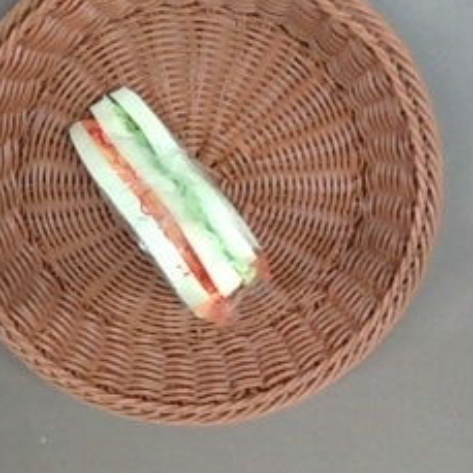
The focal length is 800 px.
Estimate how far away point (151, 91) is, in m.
0.492
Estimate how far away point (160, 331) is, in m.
0.536
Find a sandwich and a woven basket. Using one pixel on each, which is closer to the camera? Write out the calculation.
Sandwich: pixel (182, 222), depth ≈ 42.3 cm
Woven basket: pixel (279, 79), depth ≈ 48.9 cm
Comparison: 42.3 < 48.9
Answer: sandwich
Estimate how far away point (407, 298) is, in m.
0.482
